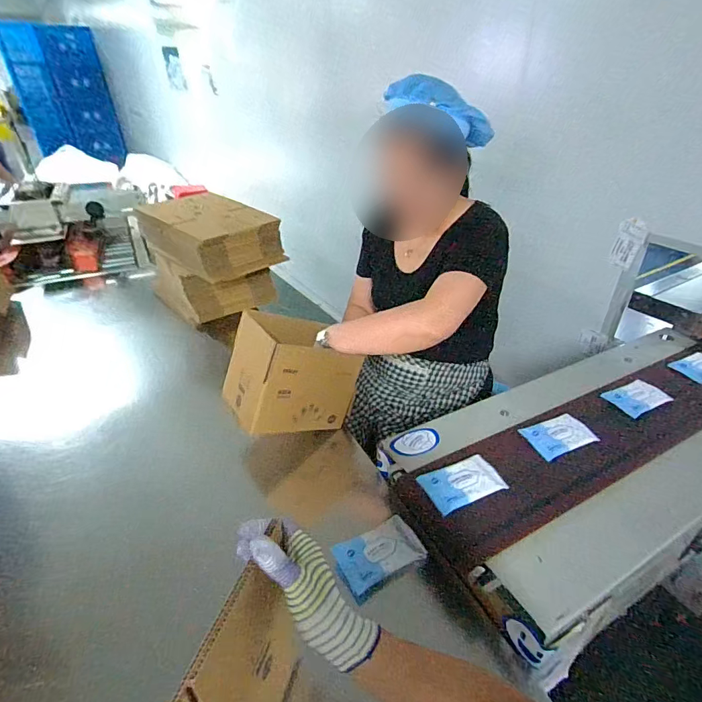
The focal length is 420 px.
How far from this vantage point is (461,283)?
0.863 metres

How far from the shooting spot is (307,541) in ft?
1.389

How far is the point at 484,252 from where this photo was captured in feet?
3.627

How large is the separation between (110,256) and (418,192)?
184.6 centimetres

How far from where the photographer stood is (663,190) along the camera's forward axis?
5.057 ft

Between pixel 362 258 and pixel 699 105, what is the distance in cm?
111.0

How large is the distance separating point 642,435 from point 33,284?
8.224ft

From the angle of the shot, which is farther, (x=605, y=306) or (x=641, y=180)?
(x=605, y=306)

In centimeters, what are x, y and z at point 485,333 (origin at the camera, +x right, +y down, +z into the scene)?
(38.8, -4.6, 119.1)

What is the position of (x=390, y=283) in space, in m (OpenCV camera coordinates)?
(0.114, -0.179, 1.172)

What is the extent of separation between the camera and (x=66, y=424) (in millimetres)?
2227

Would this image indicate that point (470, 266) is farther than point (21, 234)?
No

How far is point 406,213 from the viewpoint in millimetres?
1193

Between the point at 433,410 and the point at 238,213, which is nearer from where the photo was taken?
the point at 433,410

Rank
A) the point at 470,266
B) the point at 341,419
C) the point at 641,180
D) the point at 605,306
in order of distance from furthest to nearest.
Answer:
the point at 605,306
the point at 641,180
the point at 470,266
the point at 341,419

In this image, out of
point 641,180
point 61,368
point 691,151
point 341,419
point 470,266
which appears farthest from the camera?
point 61,368

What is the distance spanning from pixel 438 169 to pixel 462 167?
0.220ft

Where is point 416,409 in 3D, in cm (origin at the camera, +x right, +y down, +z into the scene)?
(18.3, 16.3, 114.3)

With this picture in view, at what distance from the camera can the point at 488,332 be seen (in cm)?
120.4

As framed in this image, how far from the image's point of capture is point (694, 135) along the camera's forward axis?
4.152 feet

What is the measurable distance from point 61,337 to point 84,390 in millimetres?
284

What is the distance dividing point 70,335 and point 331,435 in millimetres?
1881

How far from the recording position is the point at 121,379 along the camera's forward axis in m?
2.430
